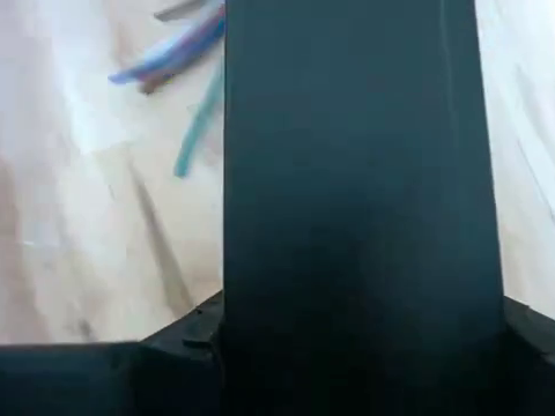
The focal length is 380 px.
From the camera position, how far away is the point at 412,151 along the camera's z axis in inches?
2.80

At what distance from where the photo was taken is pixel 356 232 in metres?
0.071

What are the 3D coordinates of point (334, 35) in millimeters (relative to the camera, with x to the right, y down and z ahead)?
(11, -34, 73)

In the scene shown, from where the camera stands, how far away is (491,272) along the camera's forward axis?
0.218 ft

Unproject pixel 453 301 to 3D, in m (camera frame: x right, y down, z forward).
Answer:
(0.033, 0.017, 0.067)

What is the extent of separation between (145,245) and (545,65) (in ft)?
0.691

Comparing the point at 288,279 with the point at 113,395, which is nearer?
the point at 113,395

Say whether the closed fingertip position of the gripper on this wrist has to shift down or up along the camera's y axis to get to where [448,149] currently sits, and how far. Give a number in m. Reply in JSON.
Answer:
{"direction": "up", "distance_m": 0.030}

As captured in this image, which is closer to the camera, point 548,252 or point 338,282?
point 338,282

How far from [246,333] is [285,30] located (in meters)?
0.059

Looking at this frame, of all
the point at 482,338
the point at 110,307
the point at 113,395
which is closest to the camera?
the point at 113,395

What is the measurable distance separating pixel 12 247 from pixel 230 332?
12.9 cm

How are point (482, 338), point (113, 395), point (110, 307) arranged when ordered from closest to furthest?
1. point (113, 395)
2. point (482, 338)
3. point (110, 307)

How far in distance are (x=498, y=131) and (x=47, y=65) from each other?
0.672 feet

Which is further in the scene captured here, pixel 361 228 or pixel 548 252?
pixel 548 252

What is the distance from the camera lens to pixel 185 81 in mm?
168

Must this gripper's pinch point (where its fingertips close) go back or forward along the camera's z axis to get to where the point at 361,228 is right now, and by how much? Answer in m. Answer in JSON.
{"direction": "back", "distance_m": 0.036}

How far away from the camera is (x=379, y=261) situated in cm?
7.0

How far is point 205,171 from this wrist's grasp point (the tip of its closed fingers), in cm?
8.2

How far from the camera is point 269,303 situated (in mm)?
71

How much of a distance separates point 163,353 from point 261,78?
0.054m

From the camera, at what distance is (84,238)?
0.156m

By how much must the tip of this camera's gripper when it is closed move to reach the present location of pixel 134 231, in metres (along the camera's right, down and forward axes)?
(-0.078, -0.009, 0.050)

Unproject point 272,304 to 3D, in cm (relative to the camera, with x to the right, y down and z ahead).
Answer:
(-0.1, 1.8, 7.1)

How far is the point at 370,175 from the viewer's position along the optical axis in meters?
0.072

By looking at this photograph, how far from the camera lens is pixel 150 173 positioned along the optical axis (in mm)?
161

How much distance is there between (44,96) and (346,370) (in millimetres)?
164
